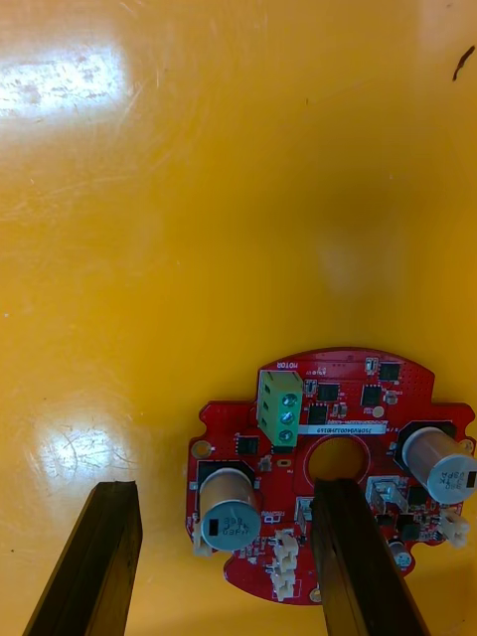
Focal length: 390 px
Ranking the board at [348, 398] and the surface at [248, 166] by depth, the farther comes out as the board at [348, 398].
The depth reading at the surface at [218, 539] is 4.0 inches.
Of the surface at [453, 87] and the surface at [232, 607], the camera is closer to the surface at [453, 87].
